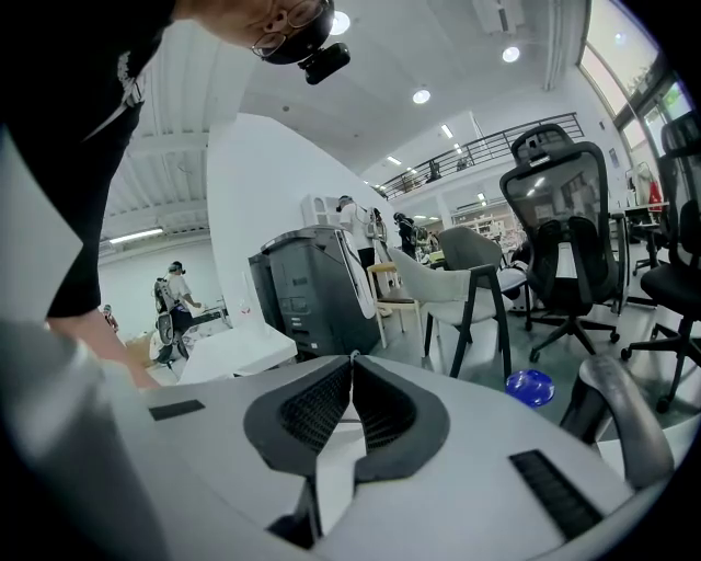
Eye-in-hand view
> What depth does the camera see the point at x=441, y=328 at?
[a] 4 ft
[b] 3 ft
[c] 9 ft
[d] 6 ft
[a] 4 ft
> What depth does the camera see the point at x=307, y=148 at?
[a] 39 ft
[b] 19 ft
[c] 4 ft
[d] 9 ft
[d] 9 ft
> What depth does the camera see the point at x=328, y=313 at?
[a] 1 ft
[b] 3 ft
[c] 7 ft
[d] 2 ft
[b] 3 ft
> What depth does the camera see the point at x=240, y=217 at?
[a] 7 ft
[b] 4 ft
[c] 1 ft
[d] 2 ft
[b] 4 ft
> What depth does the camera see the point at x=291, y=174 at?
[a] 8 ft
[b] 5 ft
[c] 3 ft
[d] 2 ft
[a] 8 ft
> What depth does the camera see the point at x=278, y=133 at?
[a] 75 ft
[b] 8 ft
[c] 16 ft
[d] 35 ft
[b] 8 ft
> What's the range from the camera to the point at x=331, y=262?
4 ft
